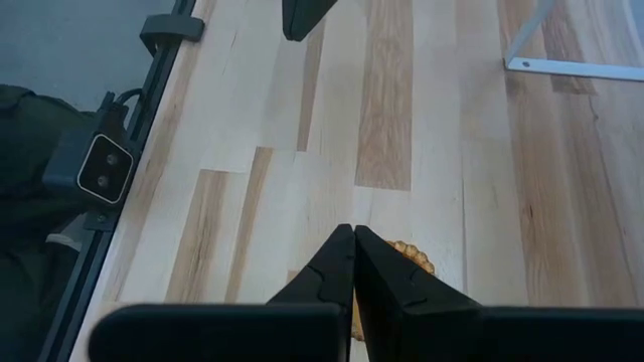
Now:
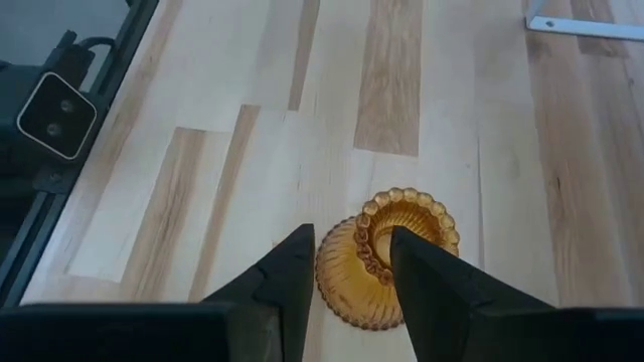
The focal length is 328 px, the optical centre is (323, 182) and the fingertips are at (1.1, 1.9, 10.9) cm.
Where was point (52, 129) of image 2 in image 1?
[101, 180]
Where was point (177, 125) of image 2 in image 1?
[201, 167]
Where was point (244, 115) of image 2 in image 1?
[258, 156]
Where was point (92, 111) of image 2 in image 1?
[129, 159]
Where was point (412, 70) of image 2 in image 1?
[404, 111]
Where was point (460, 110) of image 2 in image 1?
[446, 146]
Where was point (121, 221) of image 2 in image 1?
[159, 254]
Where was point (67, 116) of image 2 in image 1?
[112, 167]
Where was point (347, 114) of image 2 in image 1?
[348, 153]
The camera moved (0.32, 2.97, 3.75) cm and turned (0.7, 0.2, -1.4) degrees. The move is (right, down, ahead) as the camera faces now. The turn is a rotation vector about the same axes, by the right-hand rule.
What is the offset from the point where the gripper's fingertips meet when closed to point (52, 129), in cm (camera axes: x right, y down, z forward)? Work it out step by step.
In image 1: (101, 180)
Lens distortion: small
Without the rotation = (101, 180) rotated by (-0.7, -0.2, 1.4) degrees = (99, 179)
Parallax in y = 179 - 129 = 50 px
Pixels from centre = 179 - 182 = -3 px
Depth = (focal length * move down - pixels from centre * move ahead) / parallax = (328 * 2.97 - (-3) * 3.75) / 50 = (974.16 - (-11.25)) / 50 = 985.41 / 50 = 19.7 cm
Right of the camera ~ -16.5 cm
Down from the camera ~ -3.2 cm
From the fingertips = (right, down, depth) - fingertips = (-16.5, -3.2, 19.7) - (1.1, 1.9, 10.9) = (-17.6, -5.1, 8.8) cm
If I closed now, would that point be between the fingertips? no
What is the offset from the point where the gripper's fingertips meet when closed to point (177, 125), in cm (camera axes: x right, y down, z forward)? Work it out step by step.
In image 1: (201, 167)
Lens distortion: small
Without the rotation = (201, 167) rotated by (-0.7, -0.2, 1.4) degrees = (200, 168)
Parallax in y = 168 - 125 = 43 px
Pixels from centre = 168 - 182 = -14 px
Depth = (focal length * move down - pixels from centre * move ahead) / parallax = (328 * 2.97 - (-14) * 3.75) / 43 = (974.16 - (-52.5)) / 43 = 1026.66 / 43 = 23.9 cm
Right of the camera = (x - centre x) * depth / focal length = (177 - 323) * 23.9 / 328 = -10.6 cm
Down from the camera = (y - centre y) * depth / focal length = (125 - 182) * 23.9 / 328 = -4.2 cm
From the fingertips = (right, down, depth) - fingertips = (-10.6, -4.2, 23.9) - (1.1, 1.9, 10.9) = (-11.7, -6.1, 13.0) cm
If I closed now, would that point be between the fingertips? no
